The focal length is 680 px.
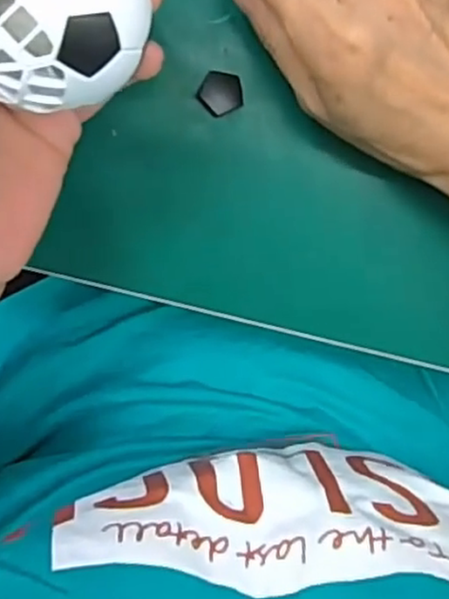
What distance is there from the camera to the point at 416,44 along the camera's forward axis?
22.1 cm

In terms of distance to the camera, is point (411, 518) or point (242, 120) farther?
point (242, 120)

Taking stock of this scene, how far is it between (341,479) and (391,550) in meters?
0.036

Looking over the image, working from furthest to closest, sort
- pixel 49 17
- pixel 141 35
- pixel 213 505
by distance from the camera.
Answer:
1. pixel 213 505
2. pixel 141 35
3. pixel 49 17

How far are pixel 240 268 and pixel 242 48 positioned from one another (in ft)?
0.317

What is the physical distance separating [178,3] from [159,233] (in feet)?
0.327

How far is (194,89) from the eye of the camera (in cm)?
27.6

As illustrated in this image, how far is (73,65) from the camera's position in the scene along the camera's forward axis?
0.183 metres

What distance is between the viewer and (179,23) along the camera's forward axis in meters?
0.270

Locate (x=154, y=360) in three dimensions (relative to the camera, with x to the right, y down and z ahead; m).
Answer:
(-0.034, 0.026, 0.339)

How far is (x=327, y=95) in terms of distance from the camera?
0.764 feet

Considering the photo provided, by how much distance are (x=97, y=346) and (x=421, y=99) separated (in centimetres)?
19.4

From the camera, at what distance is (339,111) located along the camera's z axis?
0.776ft

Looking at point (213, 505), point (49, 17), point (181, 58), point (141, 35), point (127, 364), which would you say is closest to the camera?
point (49, 17)

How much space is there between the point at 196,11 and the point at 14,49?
118mm

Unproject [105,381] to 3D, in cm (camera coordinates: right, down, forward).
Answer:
(-5.6, 3.6, 33.4)

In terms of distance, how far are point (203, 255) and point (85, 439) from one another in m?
0.102

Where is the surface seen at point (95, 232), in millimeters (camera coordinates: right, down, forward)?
(-55, -29, 285)

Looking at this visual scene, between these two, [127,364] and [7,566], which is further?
[127,364]

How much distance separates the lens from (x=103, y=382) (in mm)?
335

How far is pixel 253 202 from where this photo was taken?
29.5cm

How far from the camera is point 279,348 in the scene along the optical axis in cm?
34.4
